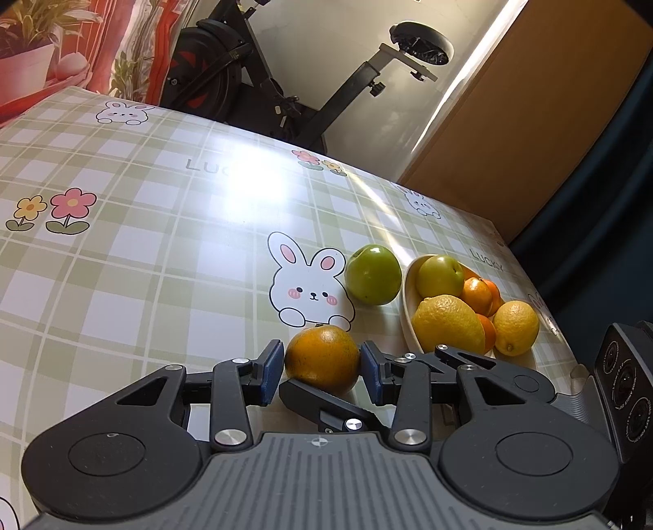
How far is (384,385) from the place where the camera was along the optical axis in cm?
10.4

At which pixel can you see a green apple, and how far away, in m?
(374, 274), 0.220 m

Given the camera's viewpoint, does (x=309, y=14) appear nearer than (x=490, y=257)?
No

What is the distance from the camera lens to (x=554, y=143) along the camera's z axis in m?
0.47

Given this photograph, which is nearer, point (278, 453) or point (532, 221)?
point (278, 453)

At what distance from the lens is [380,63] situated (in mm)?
741

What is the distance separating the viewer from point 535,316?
0.26 meters

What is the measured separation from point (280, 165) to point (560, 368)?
0.50m

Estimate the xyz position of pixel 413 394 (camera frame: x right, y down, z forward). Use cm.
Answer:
(2.6, 3.3, 7.8)

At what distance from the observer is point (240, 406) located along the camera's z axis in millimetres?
70

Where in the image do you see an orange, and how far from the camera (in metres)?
(323, 358), 0.136 metres

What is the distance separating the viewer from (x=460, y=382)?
0.08 m

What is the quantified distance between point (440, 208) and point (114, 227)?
0.49 meters

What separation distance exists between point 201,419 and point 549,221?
2.457 ft

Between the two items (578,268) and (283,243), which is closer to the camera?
(283,243)

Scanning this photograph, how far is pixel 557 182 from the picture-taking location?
1.693ft

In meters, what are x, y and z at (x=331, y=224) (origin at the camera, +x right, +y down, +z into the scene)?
(0.011, -0.051, 0.302)

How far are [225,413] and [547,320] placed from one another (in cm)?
56.0

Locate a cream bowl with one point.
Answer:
(406, 294)

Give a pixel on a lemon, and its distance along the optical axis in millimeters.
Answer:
[448, 324], 198 millimeters

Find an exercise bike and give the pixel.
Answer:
(340, 94)

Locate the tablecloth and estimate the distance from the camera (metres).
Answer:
(143, 265), 0.175 metres

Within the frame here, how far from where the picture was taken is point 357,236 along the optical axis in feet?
1.01
